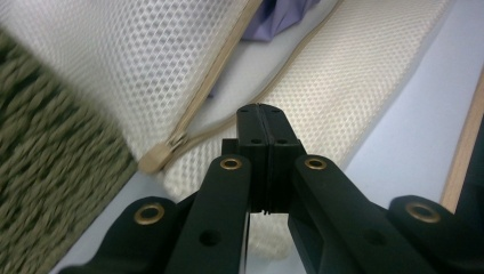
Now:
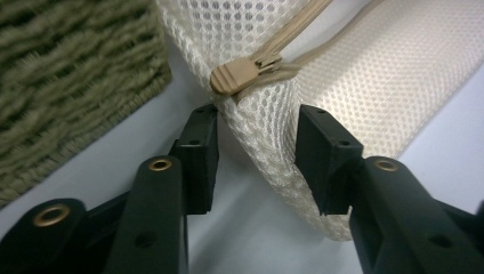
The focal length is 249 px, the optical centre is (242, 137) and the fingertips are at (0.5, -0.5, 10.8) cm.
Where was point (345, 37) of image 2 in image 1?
[280, 80]
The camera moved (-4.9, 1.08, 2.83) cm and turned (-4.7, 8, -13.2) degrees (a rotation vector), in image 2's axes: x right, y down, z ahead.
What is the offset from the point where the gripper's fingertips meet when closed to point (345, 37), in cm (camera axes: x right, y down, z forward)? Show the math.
In image 1: (280, 80)
Lens distortion: small
Without the rotation = (280, 80) rotated by (4.7, -8, 13.2) degrees = (260, 66)
Parallax in x = 260 - 345 = -85 px
Pixels from centre = 260 - 242 = 18 px
Depth = (focal length * move right - pixels from centre * move ahead) / parallax = (249 * (-4.9) - 18 * 2.83) / (-85) = (-1220.1 - 50.94) / (-85) = -1271.04 / (-85) = 15.0 cm
Right of the camera = (x - centre x) * depth / focal length = (345 - 242) * 15.0 / 249 = 6.2 cm
Down from the camera = (y - centre y) * depth / focal length = (37 - 137) * 15.0 / 249 = -6.0 cm
Offset = (right, down, depth) - fingertips = (6.2, -6.0, 15.0) - (0.5, -0.5, 10.8) = (5.7, -5.5, 4.2) cm
Between the fingers? no
